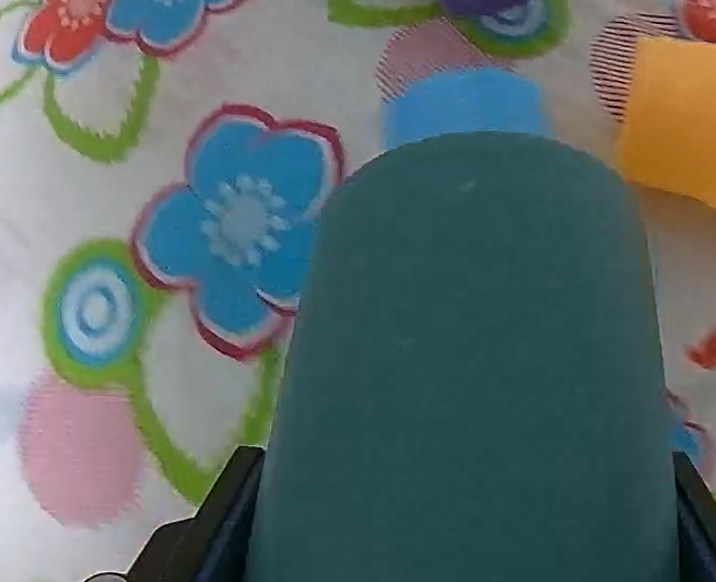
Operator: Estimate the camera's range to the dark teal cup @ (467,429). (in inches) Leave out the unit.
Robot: 3.3
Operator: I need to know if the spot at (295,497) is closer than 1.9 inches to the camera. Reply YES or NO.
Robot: NO
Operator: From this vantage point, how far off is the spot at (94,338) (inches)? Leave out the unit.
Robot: 9.8
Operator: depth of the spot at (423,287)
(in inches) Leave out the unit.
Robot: 3.9
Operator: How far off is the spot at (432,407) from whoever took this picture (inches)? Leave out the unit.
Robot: 3.4
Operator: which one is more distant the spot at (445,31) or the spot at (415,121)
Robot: spot at (445,31)
